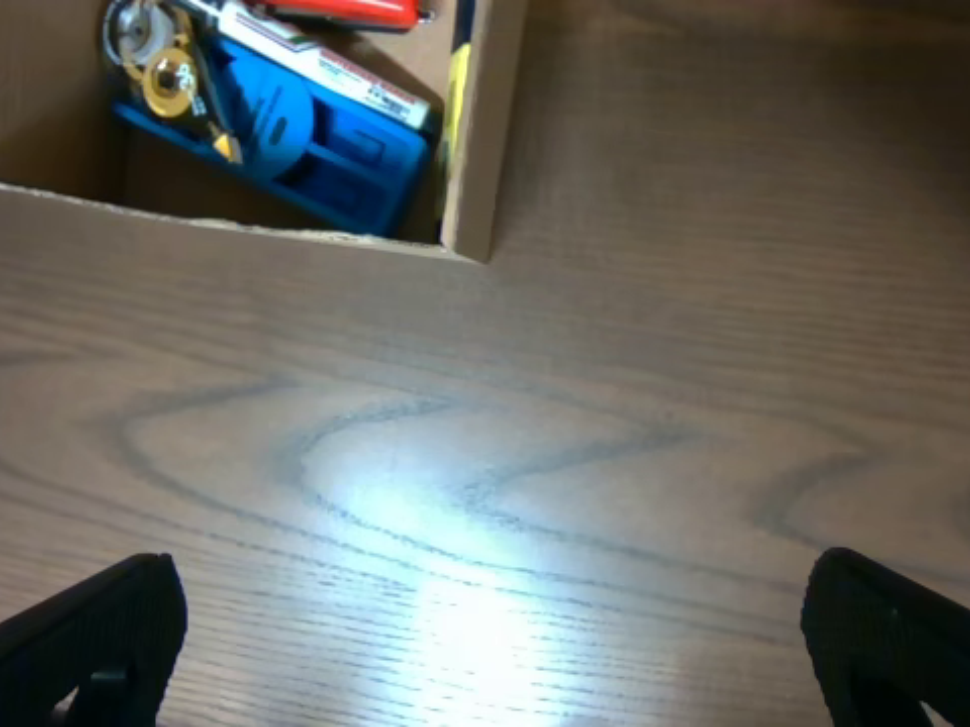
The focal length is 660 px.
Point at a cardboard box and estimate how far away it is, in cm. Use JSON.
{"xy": [31, 138], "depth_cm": 26.4}
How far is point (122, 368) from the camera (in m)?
0.34
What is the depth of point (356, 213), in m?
0.29
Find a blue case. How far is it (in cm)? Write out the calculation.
Pixel: (340, 160)
Endpoints: (250, 179), (302, 77)
Apparent span = √((302 - 250)² + (179 - 77)²) = 114 px
True span ≈ 5.0 cm
Distance from the camera = focal length × true span / apparent span = 660 × 5.0 / 114 = 28.9 cm
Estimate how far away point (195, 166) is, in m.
0.32
